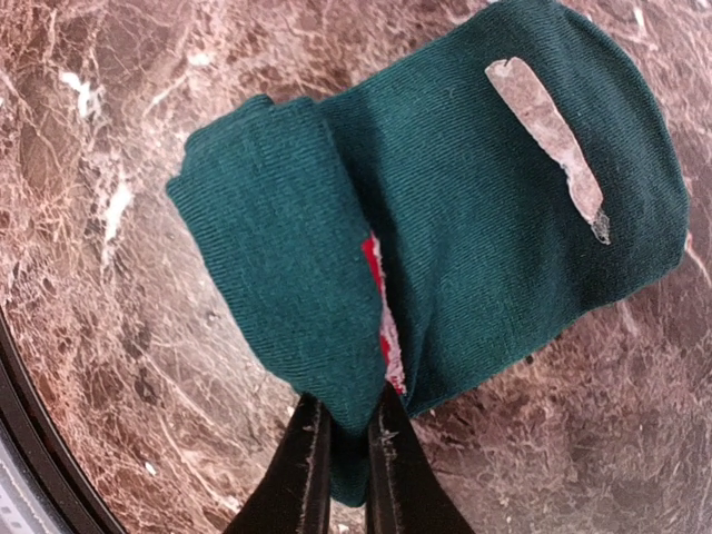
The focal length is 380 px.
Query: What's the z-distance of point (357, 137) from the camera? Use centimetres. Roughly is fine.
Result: ~8cm
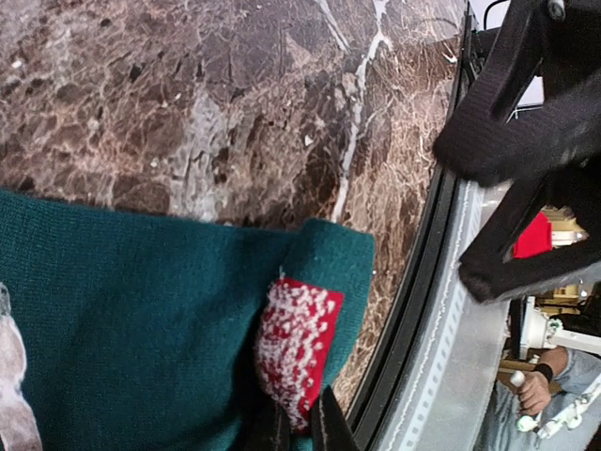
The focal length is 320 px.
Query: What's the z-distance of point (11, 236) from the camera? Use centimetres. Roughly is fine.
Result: ~5cm
